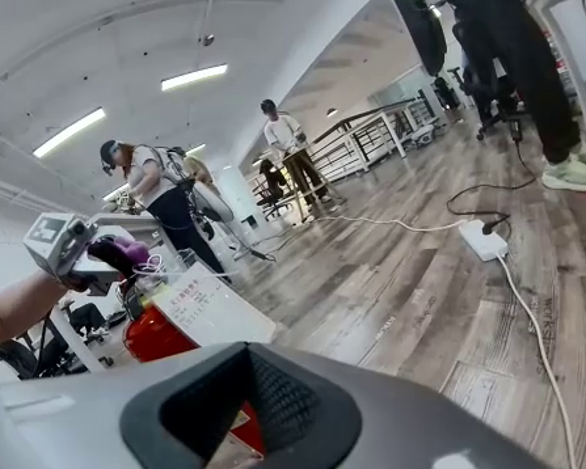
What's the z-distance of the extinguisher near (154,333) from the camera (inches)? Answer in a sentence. The distance between the lens and the extinguisher near (154,333) is 6.2 inches.
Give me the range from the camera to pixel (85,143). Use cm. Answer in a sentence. Along the camera's viewing axis, pixel (85,143) is 266.4 centimetres out.
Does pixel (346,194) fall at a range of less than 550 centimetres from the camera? yes
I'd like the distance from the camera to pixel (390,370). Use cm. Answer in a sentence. Pixel (390,370) lies at roughly 38.2 centimetres from the camera.
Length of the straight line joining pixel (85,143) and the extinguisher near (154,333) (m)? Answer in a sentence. Pixel (85,143) and the extinguisher near (154,333) are 5.361 metres apart.
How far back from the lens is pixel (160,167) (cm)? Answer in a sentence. The distance from the camera to pixel (160,167) is 113.5 centimetres.
